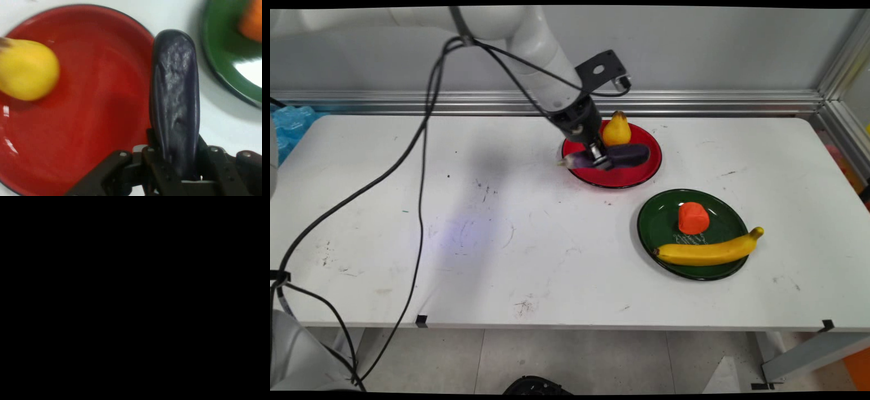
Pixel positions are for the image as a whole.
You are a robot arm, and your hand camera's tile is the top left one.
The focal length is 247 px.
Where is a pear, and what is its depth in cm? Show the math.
Location: (25, 69)
Edge pixels: (29, 40), (29, 100)
Size in pixels = 100 - 40 = 60 px
Physical size ≈ 7.0 cm
Distance from the camera = focal length × physical size / size in pixels = 247 × 7.0 / 60 = 28.8 cm
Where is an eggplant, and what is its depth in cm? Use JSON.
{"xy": [176, 102], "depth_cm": 15.3}
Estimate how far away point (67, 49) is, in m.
0.333
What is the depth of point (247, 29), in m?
0.306
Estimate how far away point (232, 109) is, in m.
0.310
